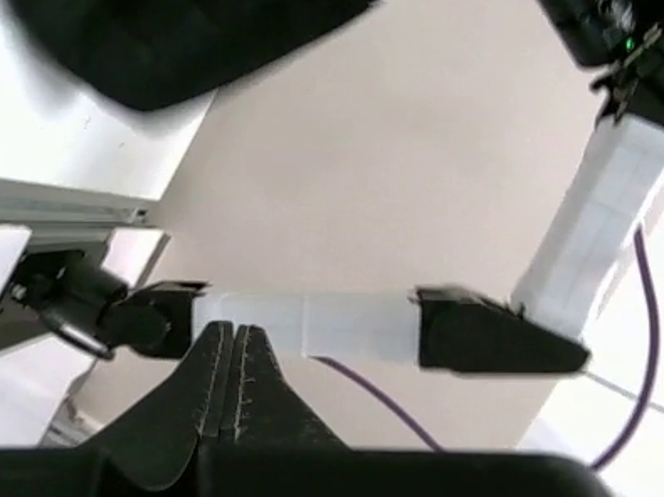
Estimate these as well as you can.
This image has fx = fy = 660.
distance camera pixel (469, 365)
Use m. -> About 0.540 meters.
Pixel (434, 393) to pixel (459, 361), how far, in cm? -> About 36.5 centimeters.
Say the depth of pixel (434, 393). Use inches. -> About 35.0 inches.
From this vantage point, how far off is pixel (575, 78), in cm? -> About 88.9 centimeters.
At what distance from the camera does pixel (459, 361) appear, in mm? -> About 541 millimeters.
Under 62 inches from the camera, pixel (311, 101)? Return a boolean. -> True
